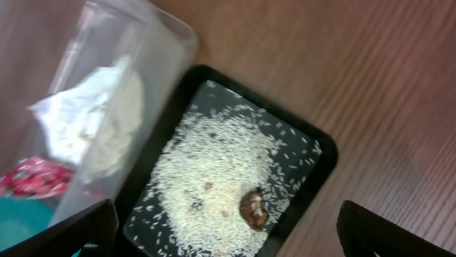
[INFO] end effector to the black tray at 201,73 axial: 0.207 metres
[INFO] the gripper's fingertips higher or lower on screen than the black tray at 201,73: lower
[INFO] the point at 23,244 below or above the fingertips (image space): below
